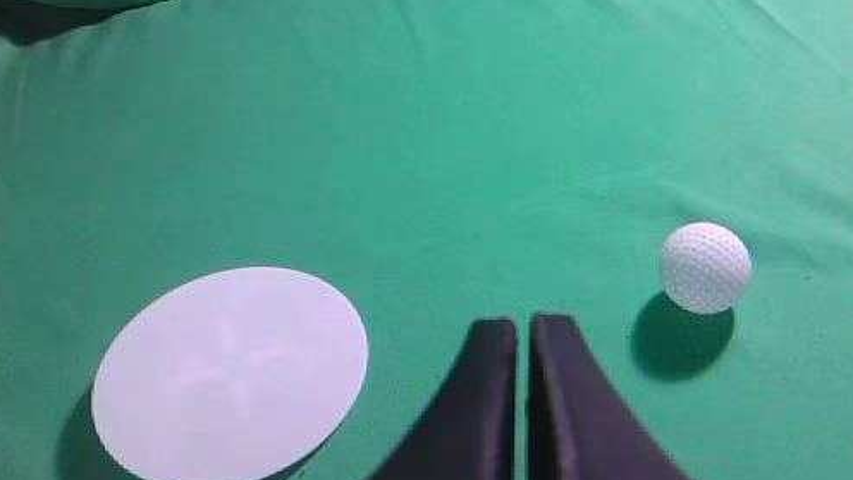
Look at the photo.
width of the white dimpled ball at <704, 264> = 4cm.
